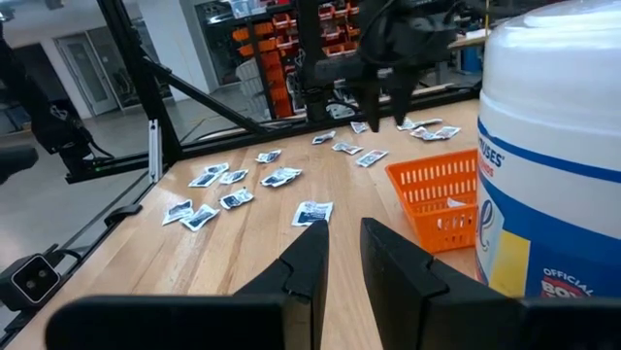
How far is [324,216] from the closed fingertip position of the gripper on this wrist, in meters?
0.301

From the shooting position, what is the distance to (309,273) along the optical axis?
2.61 inches

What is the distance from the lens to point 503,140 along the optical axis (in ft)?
0.355

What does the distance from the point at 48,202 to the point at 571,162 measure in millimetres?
3970

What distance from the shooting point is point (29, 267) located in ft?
1.185

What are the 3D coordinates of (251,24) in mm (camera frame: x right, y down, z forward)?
(-508, -1334, 2747)

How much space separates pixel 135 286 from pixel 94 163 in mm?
571

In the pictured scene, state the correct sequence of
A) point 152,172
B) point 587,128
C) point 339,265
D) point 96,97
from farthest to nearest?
1. point 96,97
2. point 152,172
3. point 339,265
4. point 587,128

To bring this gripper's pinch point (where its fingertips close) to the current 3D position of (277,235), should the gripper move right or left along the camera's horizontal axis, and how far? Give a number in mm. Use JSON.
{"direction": "left", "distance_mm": 52}

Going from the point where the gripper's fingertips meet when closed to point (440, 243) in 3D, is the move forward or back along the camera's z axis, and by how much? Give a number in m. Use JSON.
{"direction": "forward", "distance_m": 0.190}

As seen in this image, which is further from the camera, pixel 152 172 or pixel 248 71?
pixel 248 71

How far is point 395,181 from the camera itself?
1.121 feet

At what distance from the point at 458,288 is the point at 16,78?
917 millimetres

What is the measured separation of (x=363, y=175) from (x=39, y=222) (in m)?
3.282

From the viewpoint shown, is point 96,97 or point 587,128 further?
point 96,97

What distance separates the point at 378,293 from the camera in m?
0.084

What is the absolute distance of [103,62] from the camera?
4.655 meters

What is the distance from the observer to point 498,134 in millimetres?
111

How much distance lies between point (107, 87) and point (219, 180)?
5.330 meters

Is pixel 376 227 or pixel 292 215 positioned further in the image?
pixel 292 215

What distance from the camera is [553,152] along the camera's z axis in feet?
0.301

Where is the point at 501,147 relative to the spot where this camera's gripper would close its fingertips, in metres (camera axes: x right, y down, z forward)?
(0.057, -0.029, 0.001)

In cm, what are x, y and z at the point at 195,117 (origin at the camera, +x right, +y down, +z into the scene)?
(-152.9, -80.0, 420.3)

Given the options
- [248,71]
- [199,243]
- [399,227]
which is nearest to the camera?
[399,227]

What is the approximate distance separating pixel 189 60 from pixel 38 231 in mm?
3176

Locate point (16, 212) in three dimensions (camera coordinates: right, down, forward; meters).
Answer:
(-2.818, 0.340, 2.997)

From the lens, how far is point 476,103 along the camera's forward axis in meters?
0.675
